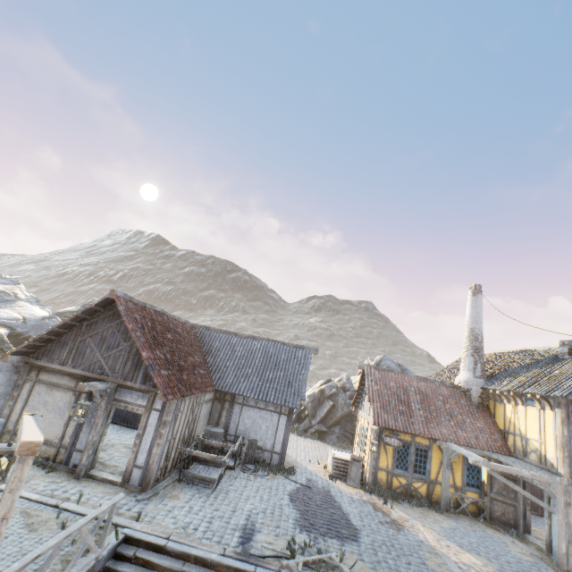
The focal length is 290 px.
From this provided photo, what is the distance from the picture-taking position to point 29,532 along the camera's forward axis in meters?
6.49

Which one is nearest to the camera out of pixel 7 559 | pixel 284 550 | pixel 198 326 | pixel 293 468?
pixel 7 559

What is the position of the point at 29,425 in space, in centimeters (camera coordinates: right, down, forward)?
(-411, 225, 459)

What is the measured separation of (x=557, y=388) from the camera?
38.2 ft

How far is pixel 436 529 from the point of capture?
11094mm

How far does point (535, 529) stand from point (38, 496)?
65.5 ft

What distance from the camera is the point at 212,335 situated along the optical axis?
17047 millimetres

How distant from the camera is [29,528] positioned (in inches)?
260

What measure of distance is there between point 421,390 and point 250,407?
31.5ft

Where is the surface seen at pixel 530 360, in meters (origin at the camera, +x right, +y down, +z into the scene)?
(13.42, 4.10, 15.70)

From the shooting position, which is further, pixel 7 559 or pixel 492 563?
pixel 492 563

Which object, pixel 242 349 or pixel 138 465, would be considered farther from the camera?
pixel 242 349

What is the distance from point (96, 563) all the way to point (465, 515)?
49.0ft

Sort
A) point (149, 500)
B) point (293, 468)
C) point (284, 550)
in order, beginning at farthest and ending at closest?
point (293, 468)
point (149, 500)
point (284, 550)

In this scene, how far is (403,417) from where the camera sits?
14.6 m

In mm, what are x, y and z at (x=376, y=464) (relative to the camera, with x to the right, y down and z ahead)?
(4428, 8704, 13961)

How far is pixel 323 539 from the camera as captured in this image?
8750 mm

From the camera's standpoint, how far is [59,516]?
7168 mm

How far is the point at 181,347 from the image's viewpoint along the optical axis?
514 inches

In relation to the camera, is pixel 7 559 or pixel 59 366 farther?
pixel 59 366

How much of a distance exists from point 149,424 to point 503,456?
1526cm

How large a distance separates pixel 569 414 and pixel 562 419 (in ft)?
1.18

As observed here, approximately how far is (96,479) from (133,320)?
204 inches
